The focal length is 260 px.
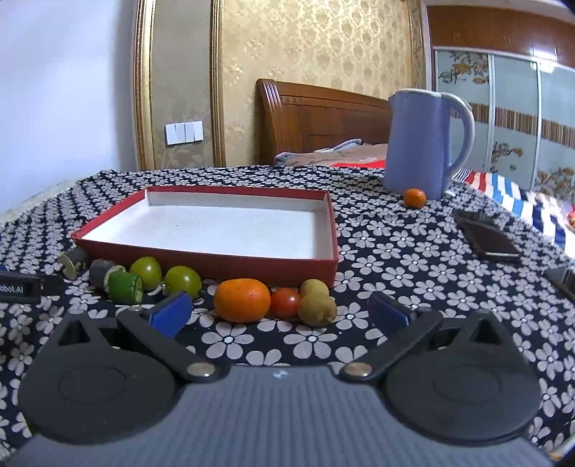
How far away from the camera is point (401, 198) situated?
505 mm

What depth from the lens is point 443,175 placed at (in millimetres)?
492

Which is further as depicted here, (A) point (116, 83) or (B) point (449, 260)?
(A) point (116, 83)

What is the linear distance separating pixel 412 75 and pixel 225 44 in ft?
7.160

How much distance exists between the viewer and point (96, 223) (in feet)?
1.052

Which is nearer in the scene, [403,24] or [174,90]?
[174,90]

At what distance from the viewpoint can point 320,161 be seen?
1235 millimetres

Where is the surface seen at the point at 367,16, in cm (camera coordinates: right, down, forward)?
(73.2, -176.8, 163.7)

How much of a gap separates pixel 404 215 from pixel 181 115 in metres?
1.031

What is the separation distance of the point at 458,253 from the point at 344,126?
1532mm

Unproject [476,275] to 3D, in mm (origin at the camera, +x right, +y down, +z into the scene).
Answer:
(232, 57, 250)

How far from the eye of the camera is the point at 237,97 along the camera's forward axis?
1.241 metres

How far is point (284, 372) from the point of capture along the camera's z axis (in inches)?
2.21

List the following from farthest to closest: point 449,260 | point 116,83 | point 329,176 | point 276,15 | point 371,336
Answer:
point 276,15 → point 116,83 → point 329,176 → point 449,260 → point 371,336

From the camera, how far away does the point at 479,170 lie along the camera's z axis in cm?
269.8

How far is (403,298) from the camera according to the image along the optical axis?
0.223m

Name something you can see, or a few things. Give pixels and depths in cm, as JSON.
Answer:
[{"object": "small orange", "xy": [414, 198], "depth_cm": 44.5}, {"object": "red tray", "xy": [222, 264], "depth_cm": 24.8}, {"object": "lilac kettle", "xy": [420, 143], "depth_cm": 48.0}]

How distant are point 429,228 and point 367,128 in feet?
5.544
